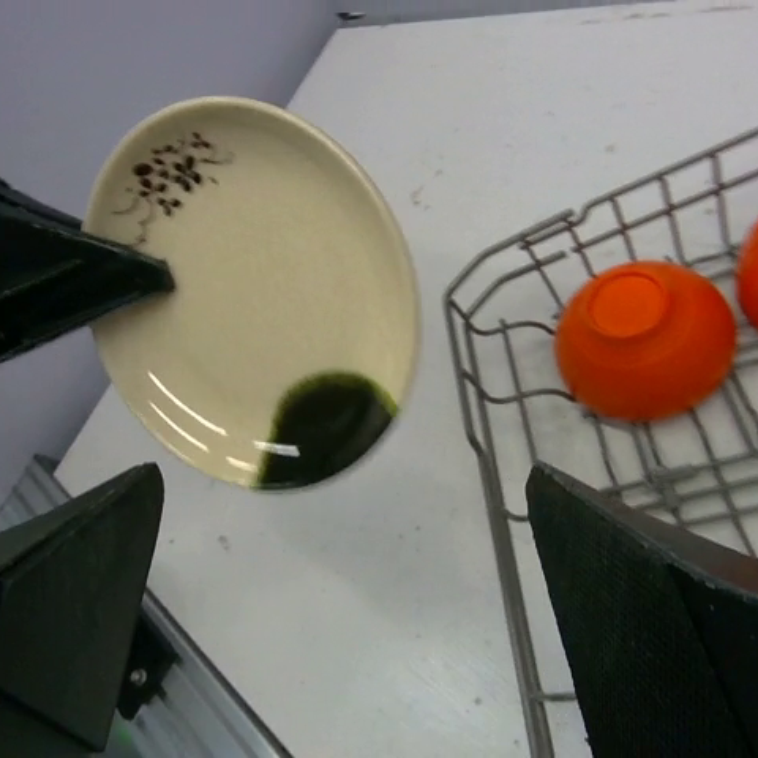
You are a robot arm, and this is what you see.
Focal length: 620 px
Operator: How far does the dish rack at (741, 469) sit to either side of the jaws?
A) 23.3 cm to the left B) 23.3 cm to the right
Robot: B) 23.3 cm to the right
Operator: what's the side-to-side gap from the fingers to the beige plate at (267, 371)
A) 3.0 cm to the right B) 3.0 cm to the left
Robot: B) 3.0 cm to the left
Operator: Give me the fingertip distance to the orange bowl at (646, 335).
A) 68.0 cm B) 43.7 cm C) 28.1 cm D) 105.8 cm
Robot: C) 28.1 cm
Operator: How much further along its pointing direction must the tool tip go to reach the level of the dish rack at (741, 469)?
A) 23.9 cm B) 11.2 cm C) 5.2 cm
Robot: B) 11.2 cm
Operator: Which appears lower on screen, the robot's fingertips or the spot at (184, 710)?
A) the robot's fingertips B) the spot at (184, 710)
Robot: B) the spot at (184, 710)
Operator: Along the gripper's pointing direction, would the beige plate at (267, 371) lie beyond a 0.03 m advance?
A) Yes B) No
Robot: A) Yes
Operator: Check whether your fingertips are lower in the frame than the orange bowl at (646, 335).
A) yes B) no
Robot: A) yes
